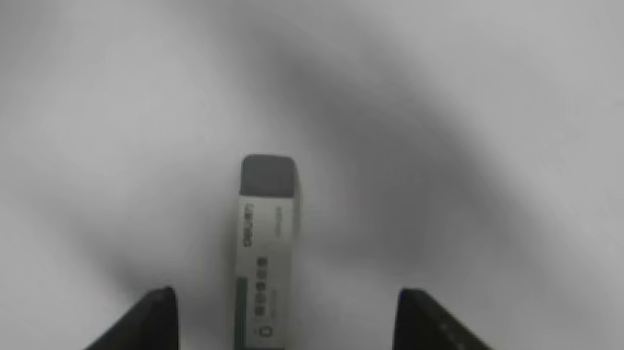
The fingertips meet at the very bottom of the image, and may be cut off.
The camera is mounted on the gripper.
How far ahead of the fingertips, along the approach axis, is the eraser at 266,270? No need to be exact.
37 mm along the approach axis.
